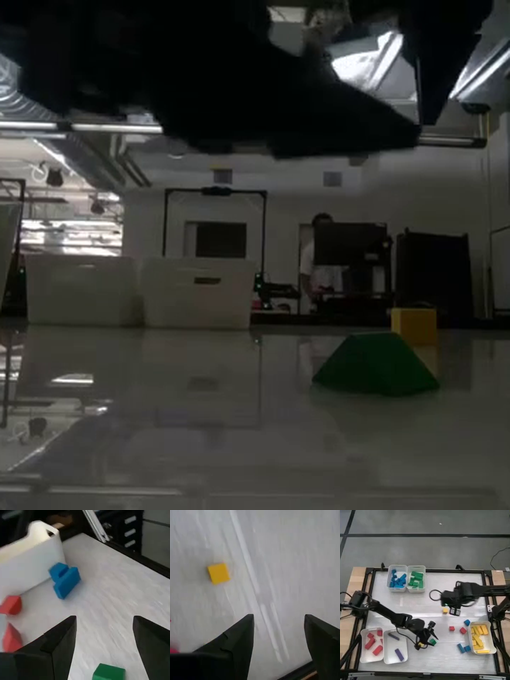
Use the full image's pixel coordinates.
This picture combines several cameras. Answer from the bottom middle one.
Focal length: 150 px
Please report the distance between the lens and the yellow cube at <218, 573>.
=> approx. 25.9 centimetres
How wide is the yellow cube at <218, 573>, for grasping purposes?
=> approx. 3.3 centimetres
